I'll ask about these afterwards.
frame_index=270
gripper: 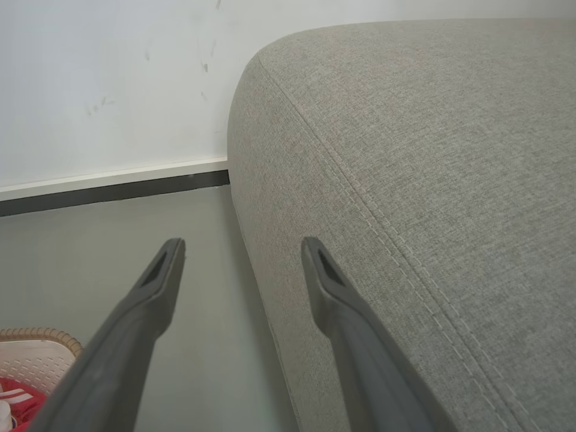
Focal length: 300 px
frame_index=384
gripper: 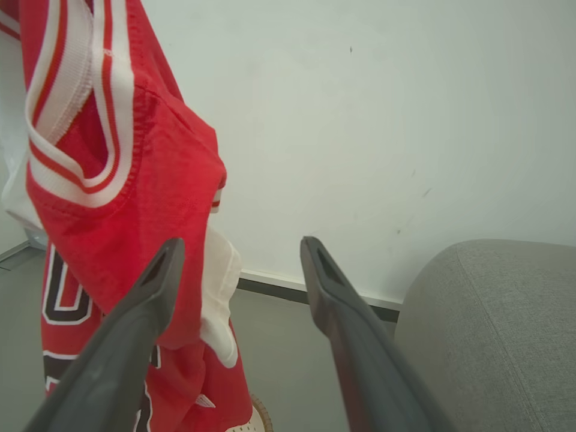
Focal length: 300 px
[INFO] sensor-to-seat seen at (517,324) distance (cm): 32.7
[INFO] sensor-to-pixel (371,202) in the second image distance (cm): 62.9
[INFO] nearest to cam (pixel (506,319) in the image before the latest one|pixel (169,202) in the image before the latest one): pixel (506,319) in the image before the latest one
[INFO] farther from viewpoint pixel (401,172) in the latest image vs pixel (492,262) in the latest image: pixel (401,172) in the latest image
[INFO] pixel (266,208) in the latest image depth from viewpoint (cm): 69.2
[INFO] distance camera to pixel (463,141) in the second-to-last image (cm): 17.7
